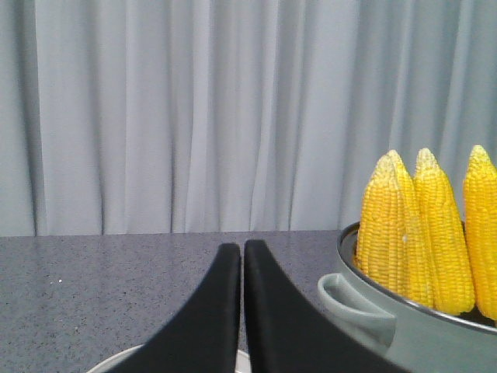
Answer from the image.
### Which way does the corn @ column 415, row 229 travel if it's shoved inward, toward the photo's middle, left or right?
left

### Which side should I shove the pot @ column 373, row 311 from, left or right, so it slides out of the frame across the closer side edge?
left

### Is the corn @ column 415, row 229 inside a full-height crop that spans from the image's left edge to the gripper?
no

